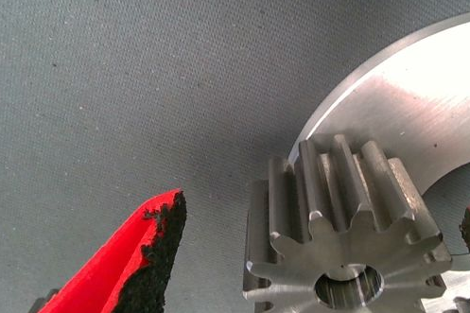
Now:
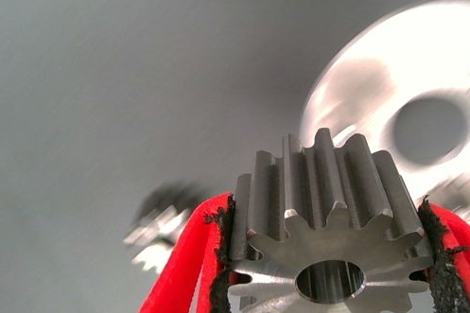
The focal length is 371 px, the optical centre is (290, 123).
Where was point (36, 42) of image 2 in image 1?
out of view
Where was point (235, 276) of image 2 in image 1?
on the gripper
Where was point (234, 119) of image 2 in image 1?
hidden
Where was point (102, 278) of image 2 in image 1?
out of view
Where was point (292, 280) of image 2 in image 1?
on the gripper
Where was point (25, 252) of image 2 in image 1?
out of view
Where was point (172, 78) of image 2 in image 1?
[36, 137]
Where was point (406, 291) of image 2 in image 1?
on the gripper
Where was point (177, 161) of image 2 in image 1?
[69, 259]
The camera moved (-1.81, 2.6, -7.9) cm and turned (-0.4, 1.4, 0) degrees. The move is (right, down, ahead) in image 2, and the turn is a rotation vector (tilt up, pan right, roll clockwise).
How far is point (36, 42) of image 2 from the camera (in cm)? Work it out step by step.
Match in image 1: out of view, so can't triangulate
Depth by eye ≈ 17.1 cm
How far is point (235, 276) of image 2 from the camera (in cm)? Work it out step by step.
Match in image 1: it moves with the camera, so can't triangulate
Depth by eye ≈ 8.2 cm
